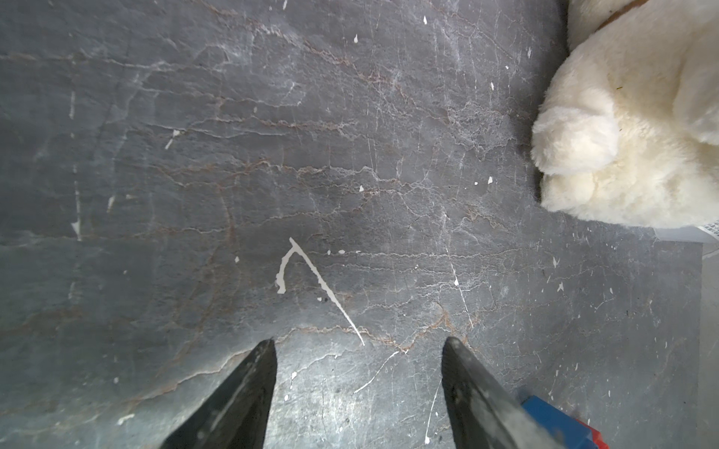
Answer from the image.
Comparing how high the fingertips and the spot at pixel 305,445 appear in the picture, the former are higher.
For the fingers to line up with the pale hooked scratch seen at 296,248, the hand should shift 3.1 cm to the left.
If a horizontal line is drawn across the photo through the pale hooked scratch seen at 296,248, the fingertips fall below it.
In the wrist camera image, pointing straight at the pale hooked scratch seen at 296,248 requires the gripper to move up.
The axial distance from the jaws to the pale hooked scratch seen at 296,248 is 4.3 cm.
